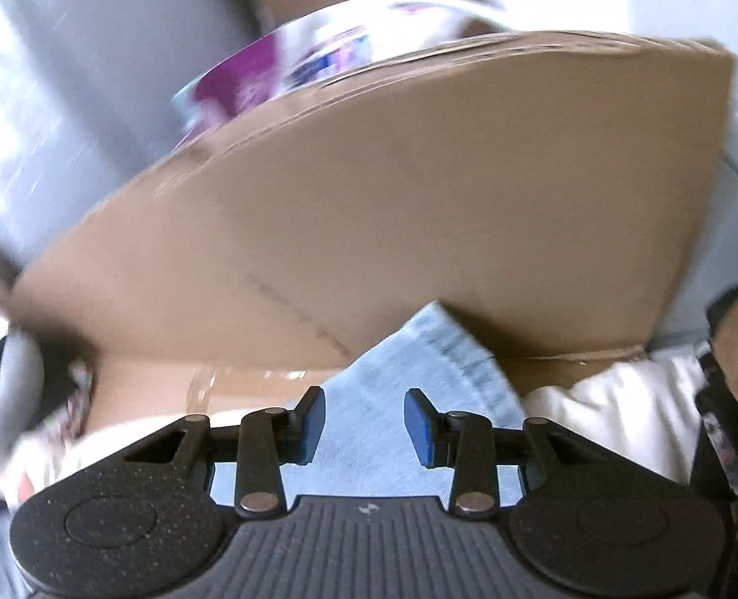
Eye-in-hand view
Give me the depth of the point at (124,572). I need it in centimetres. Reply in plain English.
The distance between the lens and the point at (124,572) is 3 cm.
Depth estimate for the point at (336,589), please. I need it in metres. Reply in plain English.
The depth of the point at (336,589) is 0.04 m.
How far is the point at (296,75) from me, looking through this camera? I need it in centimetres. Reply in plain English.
From where the picture was taken, the point at (296,75) is about 18 cm away.
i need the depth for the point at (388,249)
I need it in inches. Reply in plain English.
The camera is separated from the point at (388,249) by 7 in.
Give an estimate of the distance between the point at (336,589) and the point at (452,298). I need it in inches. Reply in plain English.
A string stretched from the point at (336,589) to the point at (452,298) would measure 7 in.
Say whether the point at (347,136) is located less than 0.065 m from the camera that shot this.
No
